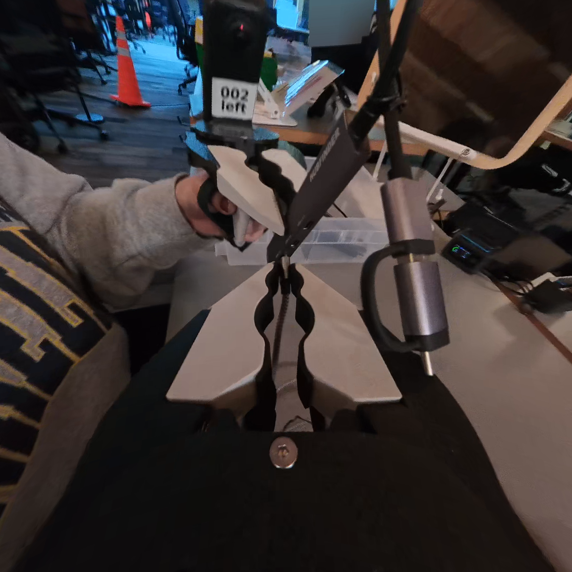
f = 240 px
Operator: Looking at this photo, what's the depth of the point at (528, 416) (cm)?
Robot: 30 cm
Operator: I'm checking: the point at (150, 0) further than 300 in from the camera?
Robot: no
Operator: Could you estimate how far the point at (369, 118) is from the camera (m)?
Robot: 0.08 m
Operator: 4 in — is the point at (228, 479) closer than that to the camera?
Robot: yes
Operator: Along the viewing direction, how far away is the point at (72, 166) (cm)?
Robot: 180 cm
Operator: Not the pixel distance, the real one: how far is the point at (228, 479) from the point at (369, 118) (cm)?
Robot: 11 cm
